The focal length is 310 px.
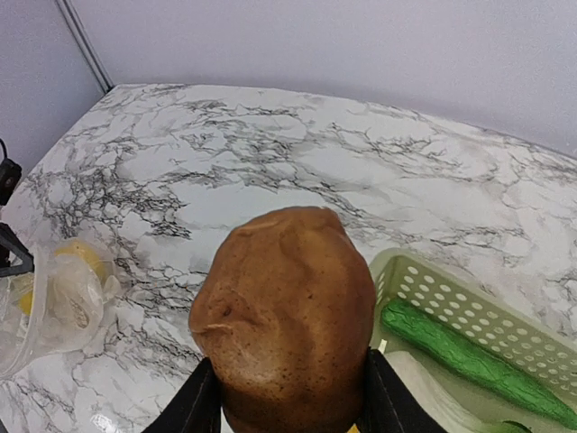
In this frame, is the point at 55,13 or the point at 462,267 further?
the point at 55,13

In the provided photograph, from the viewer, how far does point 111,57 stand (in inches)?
26.75

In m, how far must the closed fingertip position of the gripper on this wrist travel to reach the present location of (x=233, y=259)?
0.041

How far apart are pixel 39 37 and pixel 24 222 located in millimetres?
493

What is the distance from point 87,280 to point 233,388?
27.3 centimetres

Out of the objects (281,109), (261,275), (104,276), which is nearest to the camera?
(261,275)

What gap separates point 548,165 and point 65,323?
2.078 feet

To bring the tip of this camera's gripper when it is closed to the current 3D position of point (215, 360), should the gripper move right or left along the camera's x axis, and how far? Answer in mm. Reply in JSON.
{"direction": "left", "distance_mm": 20}

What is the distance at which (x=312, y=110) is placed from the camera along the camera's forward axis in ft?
1.571

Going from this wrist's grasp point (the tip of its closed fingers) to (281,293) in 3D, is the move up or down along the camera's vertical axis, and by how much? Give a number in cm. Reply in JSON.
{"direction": "up", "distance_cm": 3.0}

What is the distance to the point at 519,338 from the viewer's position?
18.0 centimetres

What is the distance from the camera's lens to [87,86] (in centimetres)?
73.3

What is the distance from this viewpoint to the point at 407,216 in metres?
0.333

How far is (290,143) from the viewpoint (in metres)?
0.438

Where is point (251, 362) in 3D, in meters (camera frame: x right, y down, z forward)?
(-0.008, 0.038, 0.074)

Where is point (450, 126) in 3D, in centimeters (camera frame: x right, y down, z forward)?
(25.4, -13.1, 40.8)

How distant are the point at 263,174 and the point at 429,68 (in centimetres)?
29.2

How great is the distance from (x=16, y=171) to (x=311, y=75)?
47.1cm

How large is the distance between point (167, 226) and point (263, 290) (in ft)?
1.098

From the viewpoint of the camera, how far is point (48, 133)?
66.0 centimetres

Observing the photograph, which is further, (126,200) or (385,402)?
(126,200)

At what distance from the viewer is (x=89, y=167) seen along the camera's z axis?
0.513 meters

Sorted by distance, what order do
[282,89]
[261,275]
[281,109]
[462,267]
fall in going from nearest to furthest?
[261,275] < [462,267] < [281,109] < [282,89]

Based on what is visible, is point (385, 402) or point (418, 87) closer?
point (385, 402)

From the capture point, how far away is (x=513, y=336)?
18.4 centimetres

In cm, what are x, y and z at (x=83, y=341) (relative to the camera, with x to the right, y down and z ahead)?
(-20.6, 13.2, 26.0)

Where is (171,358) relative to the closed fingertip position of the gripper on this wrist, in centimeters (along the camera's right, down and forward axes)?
(-11.3, 9.6, 18.8)
